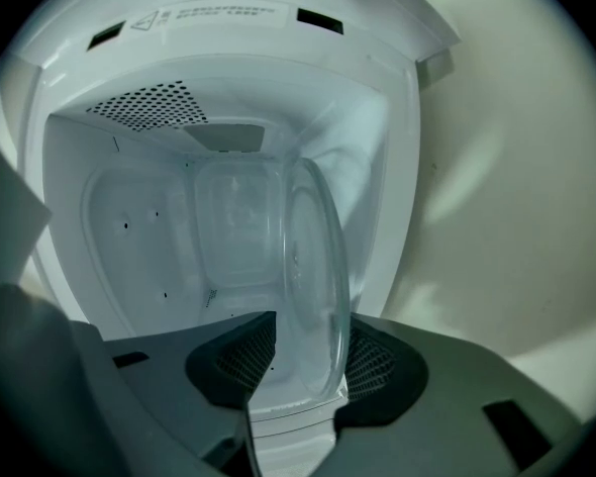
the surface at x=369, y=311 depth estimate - 4 inches
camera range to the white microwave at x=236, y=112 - 3 inches
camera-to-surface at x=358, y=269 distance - 4 inches
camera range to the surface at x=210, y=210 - 11 inches
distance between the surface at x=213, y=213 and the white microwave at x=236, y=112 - 9 inches
